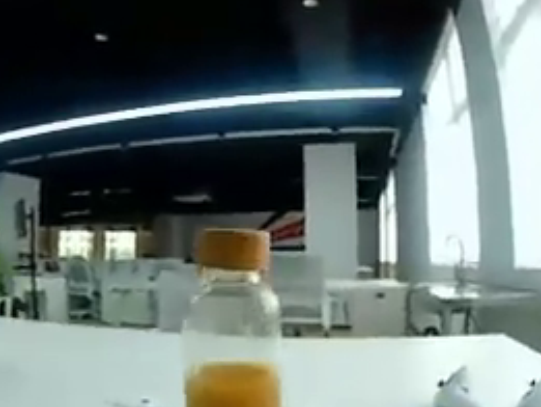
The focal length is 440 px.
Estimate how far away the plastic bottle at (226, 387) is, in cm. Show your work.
Actual span ≈ 6.1 cm
Edges: (186, 388), (279, 386)
Span in pixels = √((279 - 186)² + (388 - 386)²) = 93 px
Depth = focal length × actual span / span in pixels = 440 × 6.1 / 93 = 28.9 cm
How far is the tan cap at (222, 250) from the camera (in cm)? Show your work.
Actual span ≈ 4.7 cm
Edges: (195, 250), (268, 250)
Span in pixels = 268 - 195 = 73 px
Depth = focal length × actual span / span in pixels = 440 × 4.7 / 73 = 28.3 cm
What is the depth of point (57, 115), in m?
4.374
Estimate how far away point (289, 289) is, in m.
3.037
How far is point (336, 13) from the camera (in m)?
2.898
